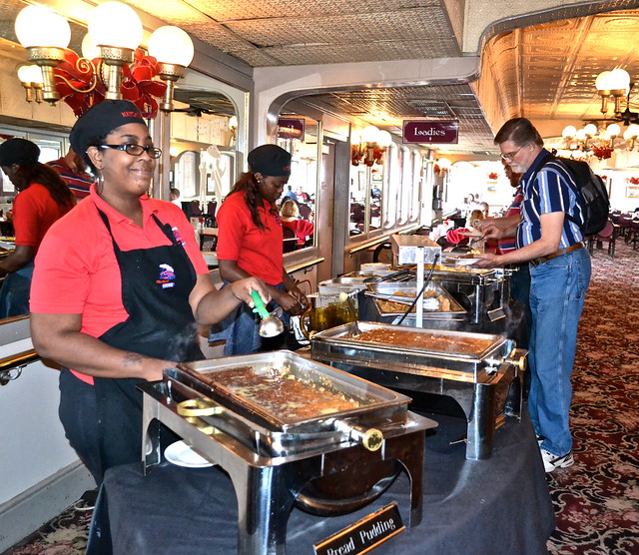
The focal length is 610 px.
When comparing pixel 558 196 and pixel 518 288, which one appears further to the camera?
pixel 518 288

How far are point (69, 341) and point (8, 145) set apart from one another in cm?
142

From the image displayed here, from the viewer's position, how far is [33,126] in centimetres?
272

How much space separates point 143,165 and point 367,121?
8.10 metres

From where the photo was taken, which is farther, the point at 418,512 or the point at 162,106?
the point at 162,106

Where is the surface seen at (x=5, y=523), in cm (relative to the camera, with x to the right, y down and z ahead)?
(-134, 105, 262)

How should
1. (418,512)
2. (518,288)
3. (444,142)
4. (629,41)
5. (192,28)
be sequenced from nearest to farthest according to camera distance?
(418,512) → (192,28) → (518,288) → (629,41) → (444,142)

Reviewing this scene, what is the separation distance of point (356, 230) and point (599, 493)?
24.2 ft

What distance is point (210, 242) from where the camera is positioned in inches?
207

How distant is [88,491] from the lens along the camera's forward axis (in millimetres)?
3098

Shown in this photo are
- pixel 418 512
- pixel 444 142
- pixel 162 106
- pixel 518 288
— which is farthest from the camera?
pixel 444 142

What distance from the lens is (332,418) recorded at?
3.65 feet

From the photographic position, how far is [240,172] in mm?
4938

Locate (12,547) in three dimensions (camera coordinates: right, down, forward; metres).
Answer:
(-1.33, 1.17, 2.65)

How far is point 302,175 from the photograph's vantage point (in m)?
7.98

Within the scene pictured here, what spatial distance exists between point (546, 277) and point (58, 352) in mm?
2429

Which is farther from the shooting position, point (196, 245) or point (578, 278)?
point (578, 278)

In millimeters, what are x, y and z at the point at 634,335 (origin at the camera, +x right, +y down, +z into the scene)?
(3638, 675, 7070)

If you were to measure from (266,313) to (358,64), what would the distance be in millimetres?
3511

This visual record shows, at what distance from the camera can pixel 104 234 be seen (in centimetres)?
168

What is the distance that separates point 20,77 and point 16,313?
1.03 metres

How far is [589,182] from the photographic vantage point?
363cm

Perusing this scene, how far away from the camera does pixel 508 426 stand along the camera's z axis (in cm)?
172
